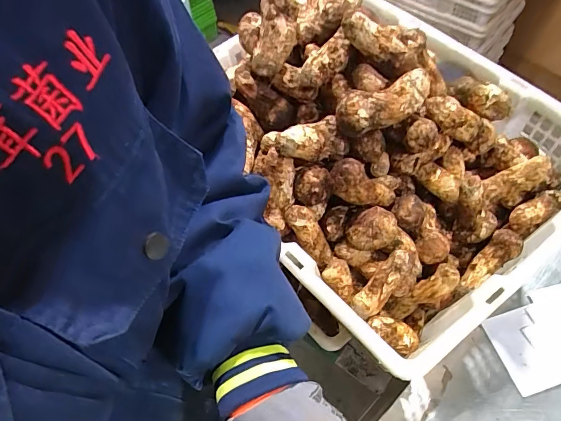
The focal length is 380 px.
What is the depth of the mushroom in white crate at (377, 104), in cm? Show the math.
Endpoints: (335, 119), (430, 87)
Real size ≈ 9.8 cm
Size in pixels = sqrt((430 - 335)^2 + (119 - 87)^2) = 100 px
Depth = focal length * real size / size in pixels = 380 * 9.8 / 100 = 37.2 cm
